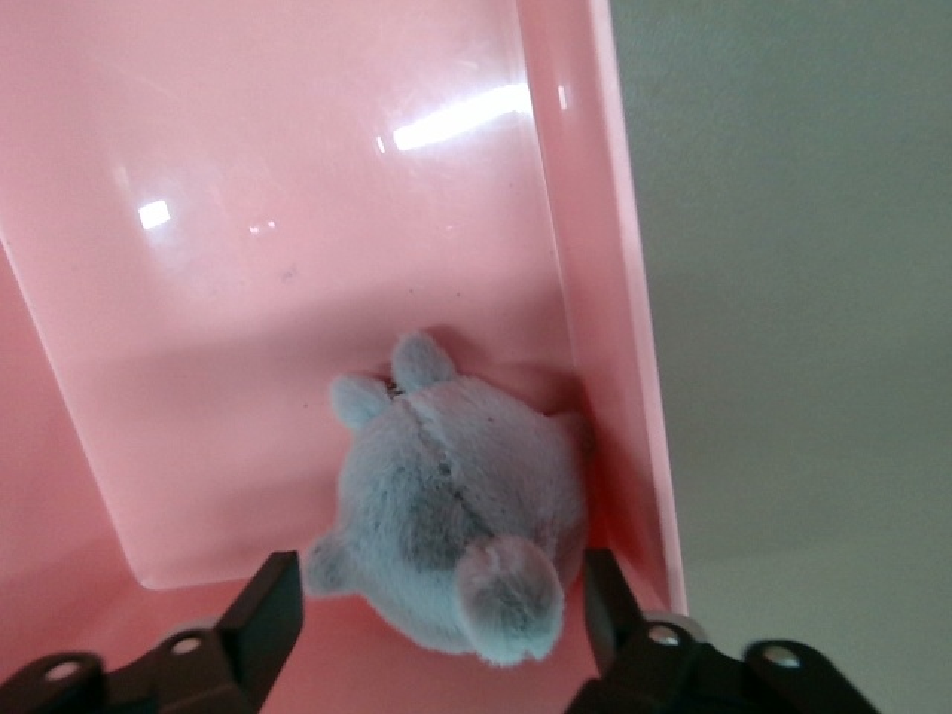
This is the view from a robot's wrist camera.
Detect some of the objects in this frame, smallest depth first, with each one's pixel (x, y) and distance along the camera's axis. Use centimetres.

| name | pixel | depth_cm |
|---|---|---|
| gray plush toy | [461, 518] | 17.0 |
| pink plastic bin | [213, 213] | 22.3 |

